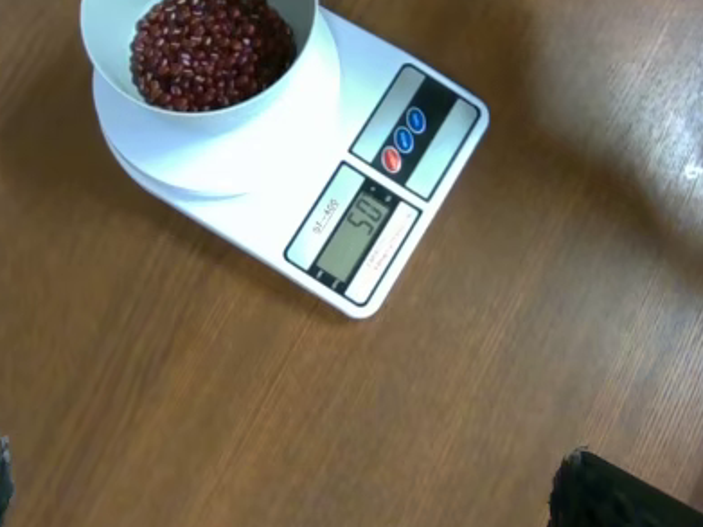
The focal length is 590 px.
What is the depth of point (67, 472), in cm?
33.4
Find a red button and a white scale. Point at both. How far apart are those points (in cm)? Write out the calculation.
Red button: pixel (391, 157), depth ≈ 34.3 cm
White scale: pixel (319, 184), depth ≈ 33.8 cm
Offset across the image ≈ 4.6 cm
Depth offset = 34.3 − 33.8 = 0.5 cm
Distance = √(offset across the image² + depth offset²) = √(4.6² + 0.5²) = 4.6 cm
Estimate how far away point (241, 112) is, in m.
0.294
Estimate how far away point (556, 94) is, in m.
0.368
